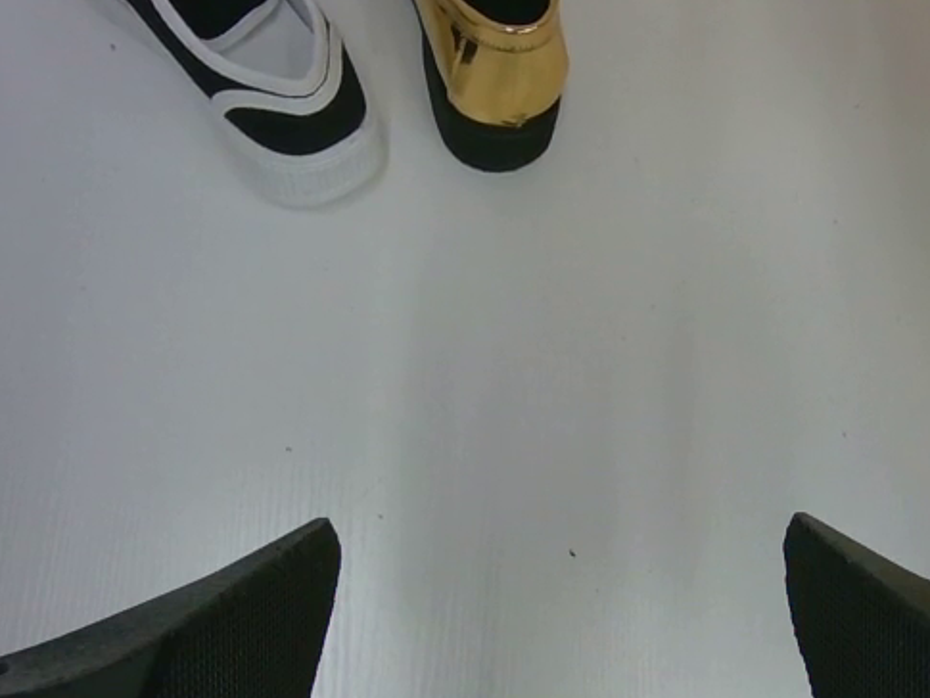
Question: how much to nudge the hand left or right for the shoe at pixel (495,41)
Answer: 3.0 centimeters left.

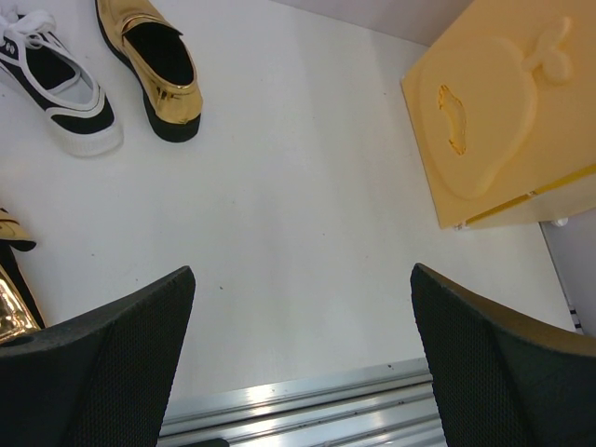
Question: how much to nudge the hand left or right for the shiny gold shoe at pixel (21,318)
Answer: 27.4 centimeters left.

